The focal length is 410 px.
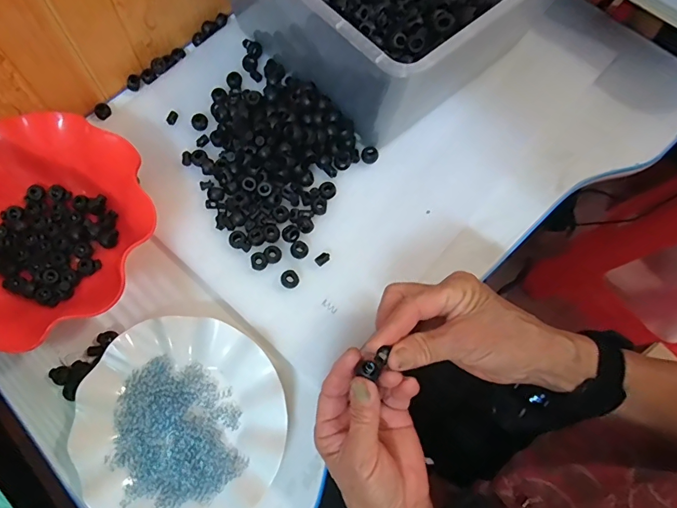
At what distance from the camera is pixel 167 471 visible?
0.322 metres

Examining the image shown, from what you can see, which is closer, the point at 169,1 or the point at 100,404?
the point at 100,404

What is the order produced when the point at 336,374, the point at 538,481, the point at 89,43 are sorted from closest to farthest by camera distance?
the point at 336,374 → the point at 538,481 → the point at 89,43

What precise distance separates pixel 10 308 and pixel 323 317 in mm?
303

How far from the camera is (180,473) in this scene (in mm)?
322

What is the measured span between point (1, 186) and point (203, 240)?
215 millimetres

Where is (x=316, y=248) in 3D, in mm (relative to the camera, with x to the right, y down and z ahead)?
(-23, -5, 409)

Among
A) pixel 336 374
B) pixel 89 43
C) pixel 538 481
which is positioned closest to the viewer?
pixel 336 374

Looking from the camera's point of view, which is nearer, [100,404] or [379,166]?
[100,404]

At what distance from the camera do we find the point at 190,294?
394 millimetres

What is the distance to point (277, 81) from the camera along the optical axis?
1.549 feet

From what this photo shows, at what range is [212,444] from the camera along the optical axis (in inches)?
13.27

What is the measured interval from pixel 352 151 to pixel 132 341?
0.296 meters

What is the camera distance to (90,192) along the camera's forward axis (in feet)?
1.349

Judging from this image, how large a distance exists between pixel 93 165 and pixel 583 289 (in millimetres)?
1016

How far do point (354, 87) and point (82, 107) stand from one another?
12.20 inches

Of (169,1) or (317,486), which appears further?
(169,1)

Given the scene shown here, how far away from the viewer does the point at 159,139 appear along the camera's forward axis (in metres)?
0.444

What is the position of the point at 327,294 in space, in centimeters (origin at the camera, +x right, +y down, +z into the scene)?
(-1.3, 4.0, 39.4)

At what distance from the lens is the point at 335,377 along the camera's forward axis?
0.316m

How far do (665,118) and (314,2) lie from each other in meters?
0.425

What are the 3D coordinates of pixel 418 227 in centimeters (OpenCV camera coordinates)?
(8.0, -2.6, 44.1)

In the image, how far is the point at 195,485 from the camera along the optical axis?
1.048 ft
